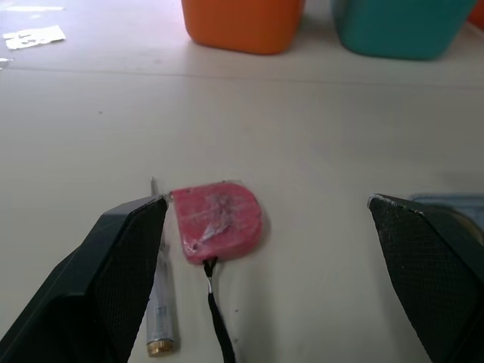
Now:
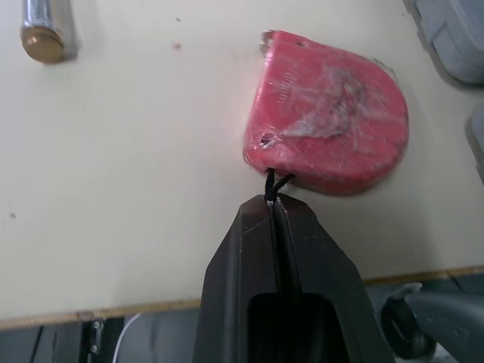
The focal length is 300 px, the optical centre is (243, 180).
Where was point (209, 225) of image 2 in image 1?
out of view
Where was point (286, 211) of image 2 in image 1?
on the gripper
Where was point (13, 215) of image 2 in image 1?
out of view
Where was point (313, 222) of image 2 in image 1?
on the gripper
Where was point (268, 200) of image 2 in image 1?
on the gripper
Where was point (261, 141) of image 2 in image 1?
moved
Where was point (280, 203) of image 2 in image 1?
on the gripper
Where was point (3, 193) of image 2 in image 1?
out of view
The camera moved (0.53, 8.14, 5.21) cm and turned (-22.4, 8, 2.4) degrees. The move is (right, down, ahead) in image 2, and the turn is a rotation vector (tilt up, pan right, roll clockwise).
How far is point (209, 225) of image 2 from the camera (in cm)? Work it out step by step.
In image 1: out of view, so can't triangulate
Estimated depth ≈ 10.1 cm
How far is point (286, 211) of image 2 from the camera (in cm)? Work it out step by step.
In image 1: it moves with the camera, so can't triangulate
Estimated depth ≈ 8.5 cm
